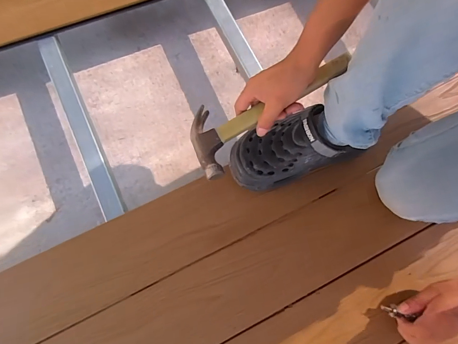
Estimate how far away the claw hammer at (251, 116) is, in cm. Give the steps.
Opposite edges: (204, 172), (348, 52)
Physical size across the view ≈ 30.6 cm
Apparent size = √((348 - 204)² + (172 - 52)²) = 187 px
Focal length ≈ 290 px
Depth = focal length · physical size / apparent size = 290 · 30.6 / 187 = 47.5 cm
